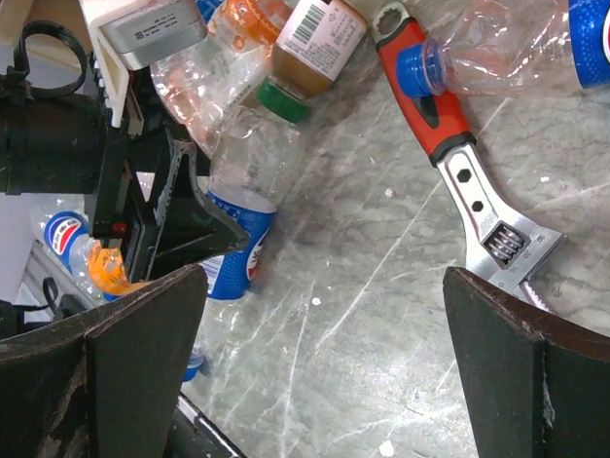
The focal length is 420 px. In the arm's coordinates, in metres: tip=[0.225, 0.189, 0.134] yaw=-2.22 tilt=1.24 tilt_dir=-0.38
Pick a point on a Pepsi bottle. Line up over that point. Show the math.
Pepsi bottle: at (602, 40)
Spot straight below the gripper: (466, 300)
Error right in the picture: about 0.090 m
Error up in the picture: about 0.098 m
Picture right, in the arm's axes = (cos(yaw), sin(yaw)) = (cos(-2.22), sin(-2.22)) = (-0.605, -0.797)
Picture up, in the arm's axes = (-sin(yaw), cos(yaw)) = (0.797, -0.605)
Move = error right * picture right + error up * picture up = 0.090 * (-0.605, -0.797) + 0.098 * (0.797, -0.605) = (0.024, -0.131) m
Target = tip + move = (0.225, 0.189) + (0.024, -0.131) = (0.249, 0.058) m
Distance to move = sqrt(0.024^2 + (-0.131)^2) = 0.133 m
Lined up to begin with (within 0.02 m)? 0.133 >= 0.02, so no
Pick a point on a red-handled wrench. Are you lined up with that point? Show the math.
Red-handled wrench: at (448, 147)
Spot straight below the gripper: (466, 300)
Error right in the picture: about 0.003 m
Error up in the picture: about 0.088 m
Picture right, in the arm's axes = (cos(yaw), sin(yaw)) = (cos(-2.22), sin(-2.22)) = (-0.605, -0.797)
Picture up, in the arm's axes = (-sin(yaw), cos(yaw)) = (0.797, -0.605)
Move = error right * picture right + error up * picture up = 0.003 * (-0.605, -0.797) + 0.088 * (0.797, -0.605) = (0.068, -0.056) m
Target = tip + move = (0.225, 0.189) + (0.068, -0.056) = (0.293, 0.133) m
Distance to move = sqrt(0.068^2 + (-0.056)^2) = 0.088 m
Lined up (within 0.02 m)? 0.088 >= 0.02, so no
